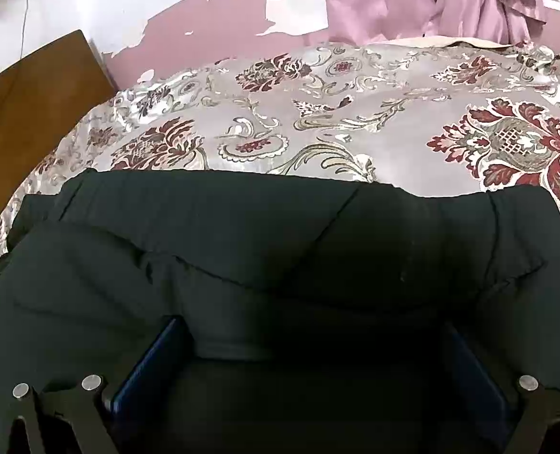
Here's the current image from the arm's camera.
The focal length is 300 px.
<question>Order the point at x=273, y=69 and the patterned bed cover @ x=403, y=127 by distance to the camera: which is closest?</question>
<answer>The patterned bed cover @ x=403, y=127 is nearer.</answer>
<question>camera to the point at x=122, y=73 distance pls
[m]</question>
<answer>Approximately 1.109 m.</answer>
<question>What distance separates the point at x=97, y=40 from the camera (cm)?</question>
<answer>Depth: 98.7 cm.</answer>
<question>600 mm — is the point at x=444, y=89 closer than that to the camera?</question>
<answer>Yep</answer>
